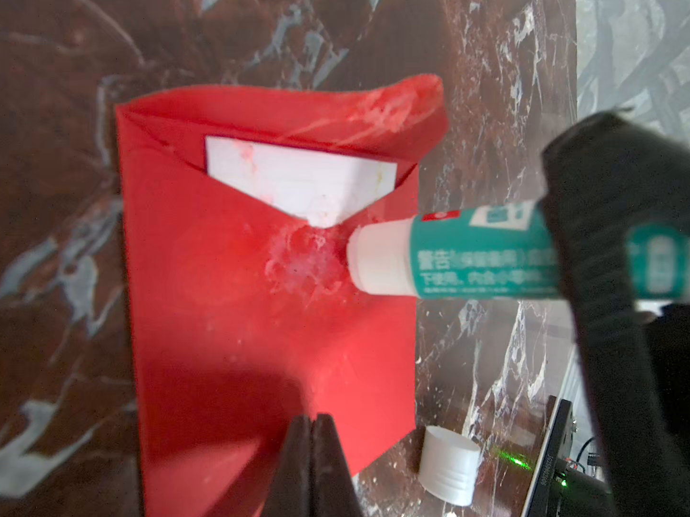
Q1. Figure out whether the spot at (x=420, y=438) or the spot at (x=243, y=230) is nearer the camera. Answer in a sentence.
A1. Out of the spot at (x=243, y=230) and the spot at (x=420, y=438), closest to the camera is the spot at (x=243, y=230).

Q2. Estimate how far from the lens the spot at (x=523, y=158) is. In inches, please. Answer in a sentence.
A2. The z-distance from the camera to the spot at (x=523, y=158) is 10.1 inches.

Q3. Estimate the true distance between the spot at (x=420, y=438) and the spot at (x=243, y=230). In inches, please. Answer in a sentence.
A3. The actual distance between the spot at (x=420, y=438) and the spot at (x=243, y=230) is close to 5.4 inches.

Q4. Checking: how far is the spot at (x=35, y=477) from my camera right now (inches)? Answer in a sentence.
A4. By my estimate, the spot at (x=35, y=477) is 2.1 inches from the camera.

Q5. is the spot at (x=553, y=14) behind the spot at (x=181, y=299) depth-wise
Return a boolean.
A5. True

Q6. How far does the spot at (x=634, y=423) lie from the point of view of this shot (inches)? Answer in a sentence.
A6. The distance from the camera to the spot at (x=634, y=423) is 2.8 inches.

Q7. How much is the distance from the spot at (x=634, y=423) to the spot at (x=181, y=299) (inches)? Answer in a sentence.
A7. The vector from the spot at (x=634, y=423) to the spot at (x=181, y=299) has a length of 3.7 inches.

